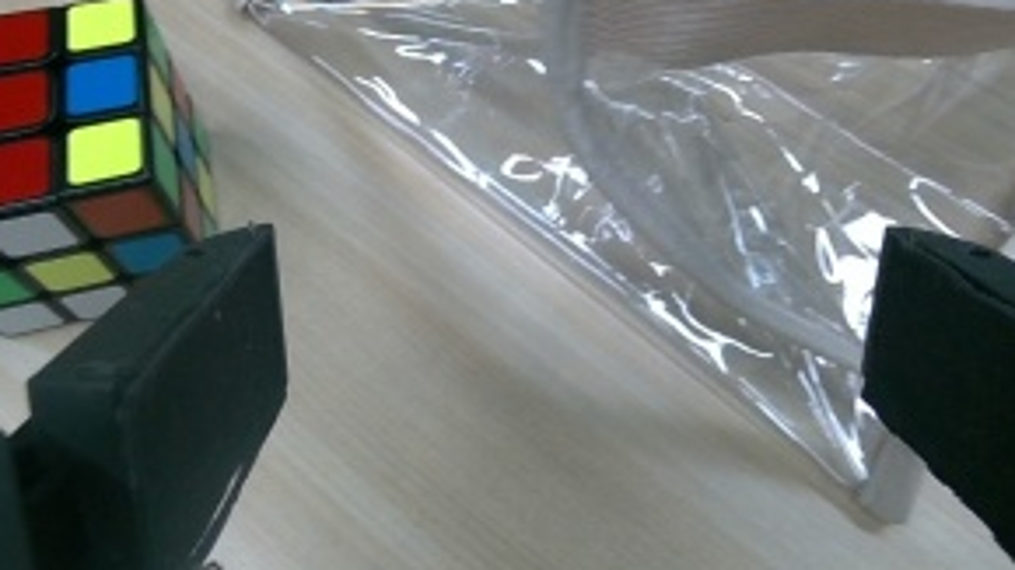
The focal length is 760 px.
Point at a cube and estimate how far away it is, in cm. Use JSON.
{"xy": [33, 152], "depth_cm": 15.7}
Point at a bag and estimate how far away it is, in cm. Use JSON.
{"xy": [747, 92], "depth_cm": 25.3}
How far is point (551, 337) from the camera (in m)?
0.21
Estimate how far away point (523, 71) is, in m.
0.25
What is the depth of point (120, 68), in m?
0.17
